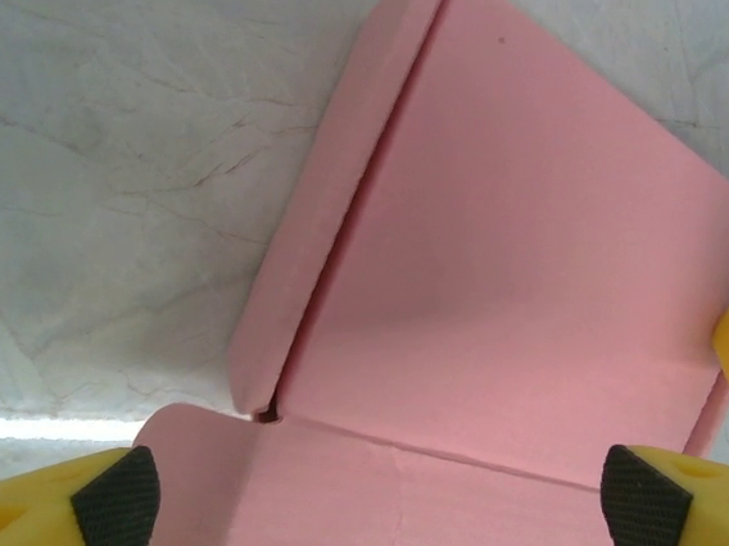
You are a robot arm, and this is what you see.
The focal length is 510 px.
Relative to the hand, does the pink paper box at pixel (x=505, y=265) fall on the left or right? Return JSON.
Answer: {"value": "right"}
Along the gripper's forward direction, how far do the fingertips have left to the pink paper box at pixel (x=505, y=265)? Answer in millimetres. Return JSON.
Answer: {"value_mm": 44}
